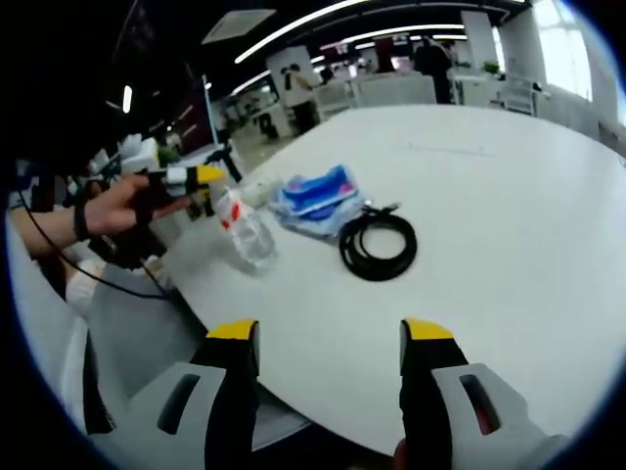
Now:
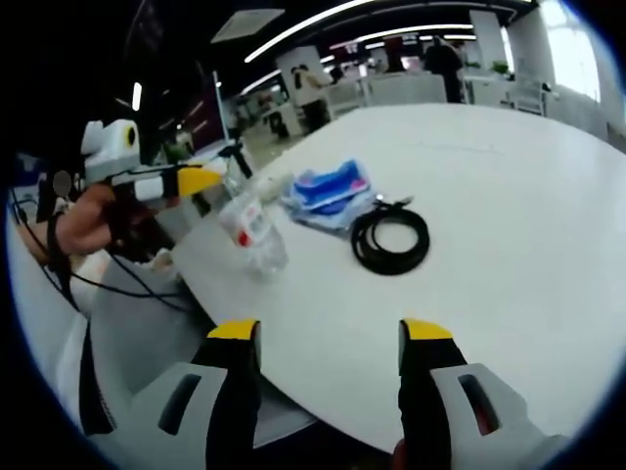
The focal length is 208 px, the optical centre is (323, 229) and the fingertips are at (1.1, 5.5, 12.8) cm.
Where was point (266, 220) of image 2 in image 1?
[258, 225]
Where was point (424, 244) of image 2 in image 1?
[411, 249]
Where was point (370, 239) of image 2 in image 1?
[358, 245]
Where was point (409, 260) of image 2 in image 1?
[396, 266]
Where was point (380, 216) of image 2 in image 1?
[368, 222]
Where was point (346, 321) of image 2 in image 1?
[337, 326]
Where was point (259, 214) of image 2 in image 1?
[251, 219]
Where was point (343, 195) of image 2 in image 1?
[332, 200]
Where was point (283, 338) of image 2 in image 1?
[276, 342]
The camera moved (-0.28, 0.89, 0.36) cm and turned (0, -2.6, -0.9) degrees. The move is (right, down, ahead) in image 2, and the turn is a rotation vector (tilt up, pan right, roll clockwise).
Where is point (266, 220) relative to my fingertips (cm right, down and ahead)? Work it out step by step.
Match in image 1: (258, 225)
Lens distortion: small
Without the rotation = (258, 225) rotated by (0, 2.6, 0.9) degrees = (268, 224)
Parallax in y = 224 - 220 = 4 px, too small to triangulate
Depth: about 26.7 cm
Right of the camera: about -7.5 cm
Down from the camera: about -1.2 cm
From the fingertips = (right, down, depth) - fingertips = (-7.5, -1.2, 26.7) - (1.1, 5.5, 12.8) = (-8.6, -6.7, 13.9) cm
Between the fingers? no
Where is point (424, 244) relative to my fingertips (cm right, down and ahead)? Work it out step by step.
Match in image 1: (411, 249)
Lens distortion: small
Without the rotation = (411, 249) rotated by (0, 2.6, 0.9) degrees = (422, 251)
Parallax in y = 251 - 244 = 7 px, too small to triangulate
Depth: about 23.1 cm
Right of the camera: about 12.2 cm
Down from the camera: about 1.8 cm
From the fingertips = (right, down, depth) - fingertips = (12.2, 1.8, 23.1) - (1.1, 5.5, 12.8) = (11.1, -3.7, 10.3) cm
Between the fingers? no
